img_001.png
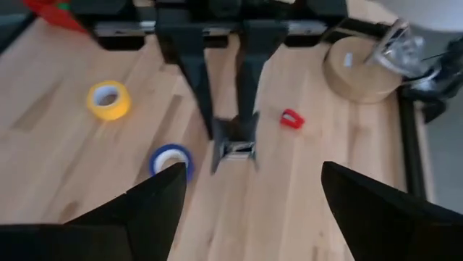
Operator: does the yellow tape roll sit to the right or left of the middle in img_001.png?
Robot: left
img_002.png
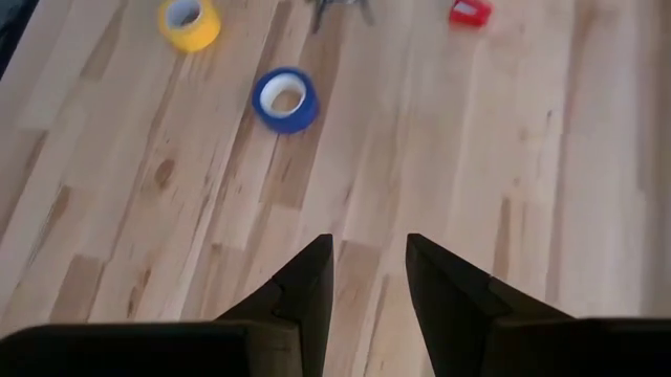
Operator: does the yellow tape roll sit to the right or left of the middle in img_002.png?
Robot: left
